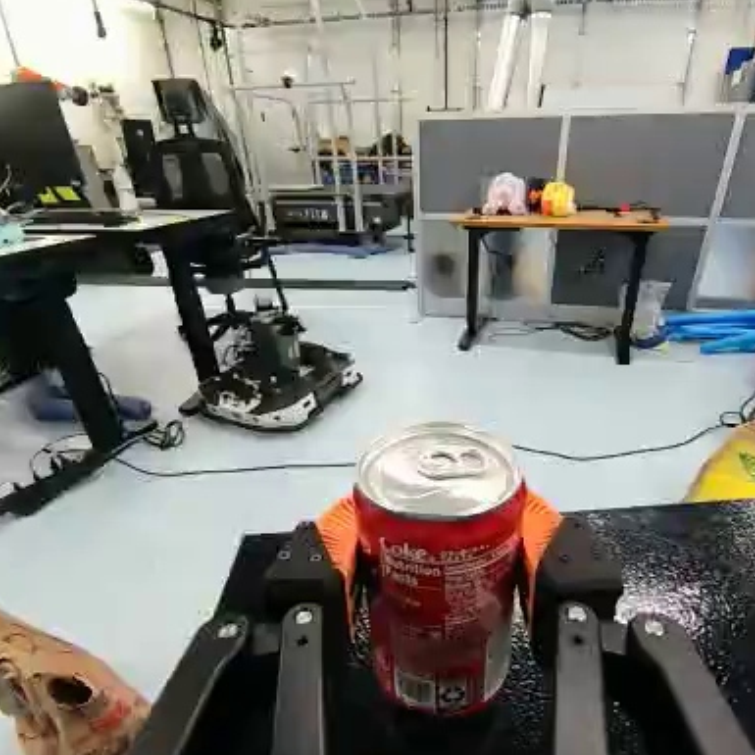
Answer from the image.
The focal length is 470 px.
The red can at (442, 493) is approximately 0.045 m in width.
